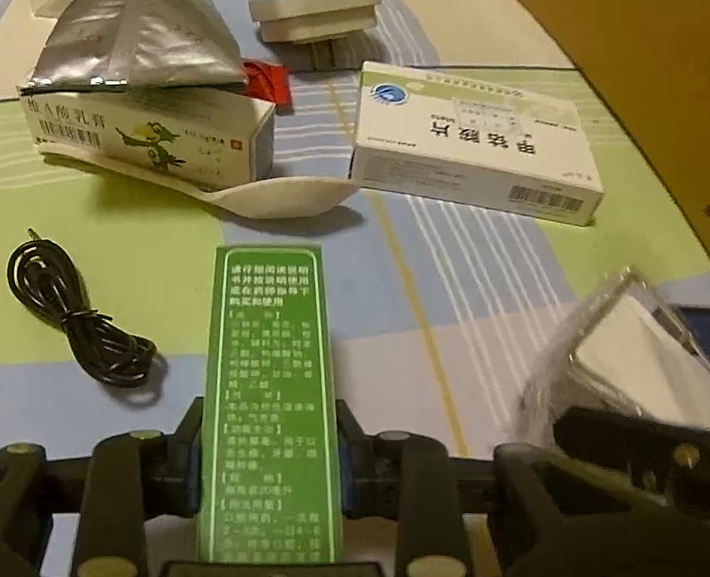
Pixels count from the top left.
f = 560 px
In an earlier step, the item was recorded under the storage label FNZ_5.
Let me know the depth of the white case located at (x=315, y=14). (in millimetres) Answer: 277 mm
Can you see whether the white medicine box located at (x=481, y=150) or the spot at pixel (x=46, y=383) is farther from the camera? Answer: The white medicine box located at (x=481, y=150)
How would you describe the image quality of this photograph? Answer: The image is somewhat soft and grainy, although the larger printed characters remain discernible.
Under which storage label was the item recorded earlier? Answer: Storage label FNZ_5.
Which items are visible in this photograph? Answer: The photograph shows several medicine boxes, a white spoon, a coiled black cable, a silver foil packet, a small red wrapper, a clear plastic bag and a black gripper on a patterned cloth.
From the camera, how far is the silver foil pouch located at (x=142, y=37)? (in millimetres) Answer: 190 mm
The point located at (x=684, y=82) vs the green medicine box located at (x=273, y=383): is the first one farther from the camera? Answer: Yes
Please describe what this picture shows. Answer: A black gripper is positioned around a green box with white Chinese text, above a patterned cloth on which various small household items are spread.
